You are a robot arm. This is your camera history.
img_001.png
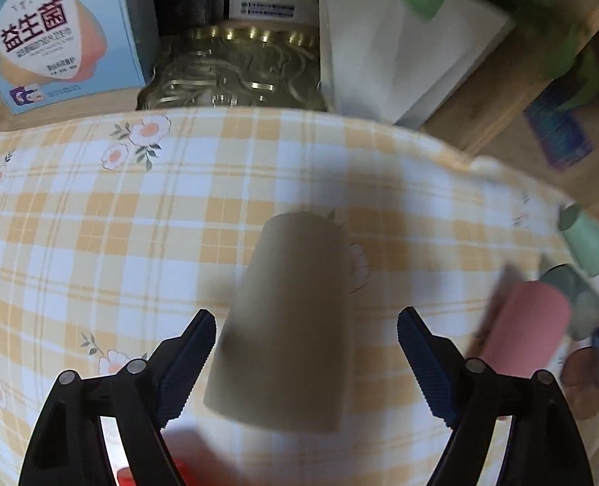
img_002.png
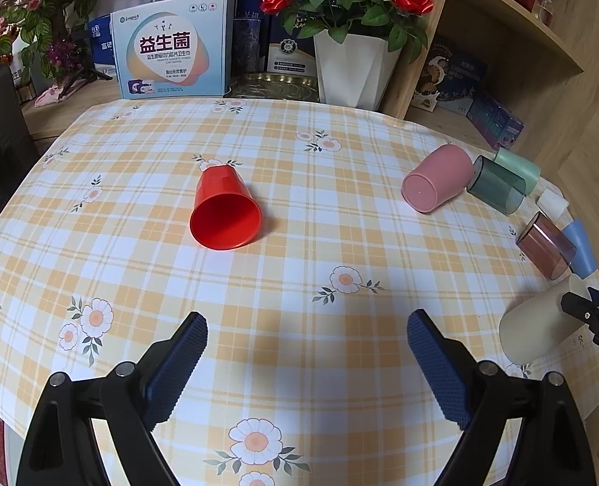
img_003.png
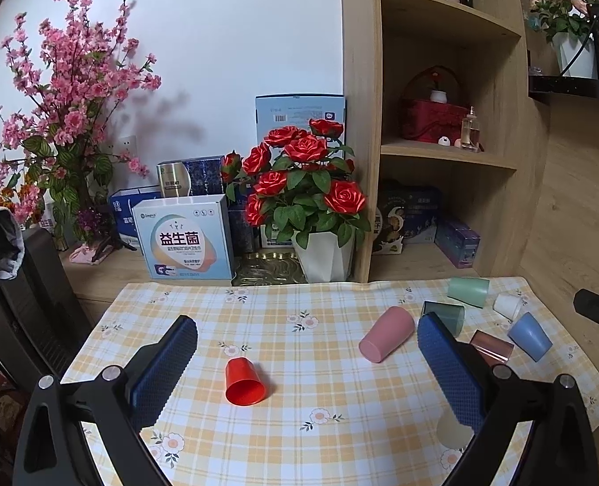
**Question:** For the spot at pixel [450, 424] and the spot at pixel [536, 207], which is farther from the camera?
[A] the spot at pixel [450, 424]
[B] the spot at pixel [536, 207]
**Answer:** B

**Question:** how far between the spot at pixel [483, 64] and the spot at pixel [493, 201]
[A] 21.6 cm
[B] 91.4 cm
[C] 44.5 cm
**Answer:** C

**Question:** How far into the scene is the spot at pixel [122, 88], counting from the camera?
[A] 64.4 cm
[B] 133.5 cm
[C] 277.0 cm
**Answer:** A

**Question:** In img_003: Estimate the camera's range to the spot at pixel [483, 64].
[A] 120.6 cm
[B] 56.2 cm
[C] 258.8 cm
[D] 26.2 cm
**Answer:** B

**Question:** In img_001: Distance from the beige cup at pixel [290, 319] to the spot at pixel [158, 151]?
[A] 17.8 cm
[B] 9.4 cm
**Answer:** A

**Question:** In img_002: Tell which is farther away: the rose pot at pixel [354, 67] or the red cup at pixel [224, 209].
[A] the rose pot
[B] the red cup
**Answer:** A

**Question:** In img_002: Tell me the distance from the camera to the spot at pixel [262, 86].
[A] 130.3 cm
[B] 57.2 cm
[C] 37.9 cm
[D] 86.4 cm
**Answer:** B

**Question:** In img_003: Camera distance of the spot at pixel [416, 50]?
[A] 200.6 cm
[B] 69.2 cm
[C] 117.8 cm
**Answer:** B

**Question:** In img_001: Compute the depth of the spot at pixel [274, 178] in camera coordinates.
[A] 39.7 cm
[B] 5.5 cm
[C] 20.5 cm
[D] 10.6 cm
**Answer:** C

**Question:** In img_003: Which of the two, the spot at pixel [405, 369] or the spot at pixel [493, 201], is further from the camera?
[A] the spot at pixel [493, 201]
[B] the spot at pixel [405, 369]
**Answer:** A

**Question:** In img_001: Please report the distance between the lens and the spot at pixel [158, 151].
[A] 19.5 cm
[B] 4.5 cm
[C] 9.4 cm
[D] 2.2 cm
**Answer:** A

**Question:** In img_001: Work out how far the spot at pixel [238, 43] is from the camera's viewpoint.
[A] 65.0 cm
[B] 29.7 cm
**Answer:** B

